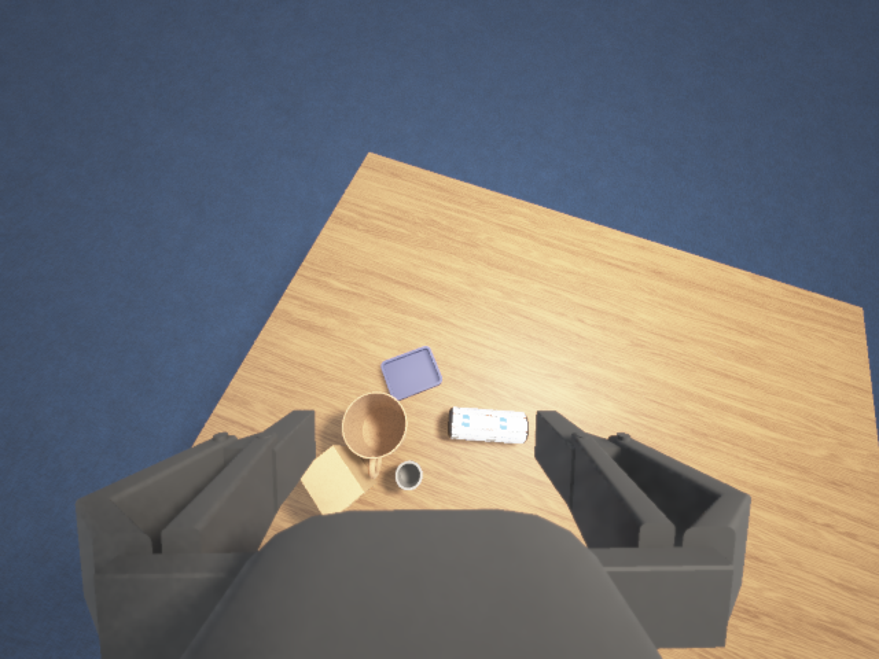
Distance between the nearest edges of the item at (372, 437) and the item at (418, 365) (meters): 0.011
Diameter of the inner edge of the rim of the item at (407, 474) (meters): 0.035
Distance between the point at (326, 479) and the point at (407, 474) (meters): 0.160
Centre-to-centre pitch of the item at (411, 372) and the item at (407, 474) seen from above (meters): 0.173
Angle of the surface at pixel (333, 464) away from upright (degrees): 89
